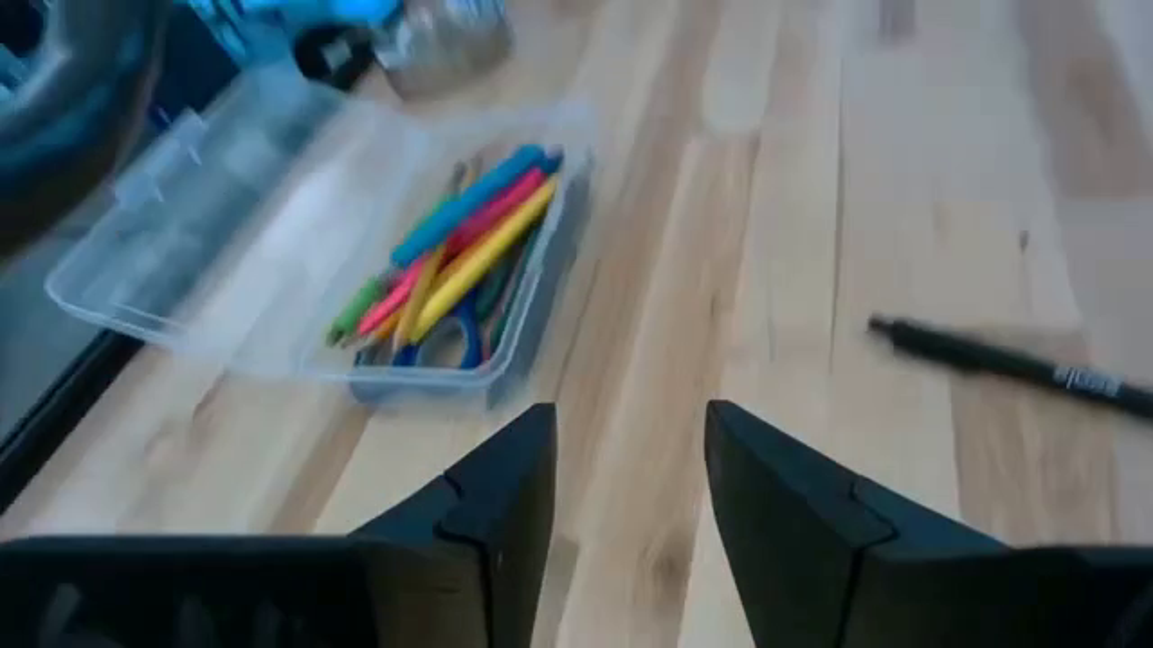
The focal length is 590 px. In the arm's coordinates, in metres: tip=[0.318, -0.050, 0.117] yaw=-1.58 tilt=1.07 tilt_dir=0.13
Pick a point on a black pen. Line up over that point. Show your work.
Black pen: pixel (934, 344)
Where the gripper would land: (702, 608)
Offset right in the image ≈ 0.105 m
Offset up in the image ≈ 0.089 m
Image right, in the arm's axes = (cos(yaw), sin(yaw)) = (cos(-1.58), sin(-1.58)) = (-0.009, -1.000)
Image up, in the arm's axes = (-sin(yaw), cos(yaw)) = (1.000, -0.009)
Move = offset right * image right + offset up * image up = 0.105 * (-0.009, -1.000) + 0.089 * (1.000, -0.009) = (0.088, -0.106) m
New position = tip + move = (0.318, -0.050) + (0.088, -0.106) = (0.406, -0.156) m
Distance to move = sqrt(0.088^2 + (-0.106)^2) = 0.138 m
Lined up before moving (within 0.02 m)? 0.138 >= 0.02, so no
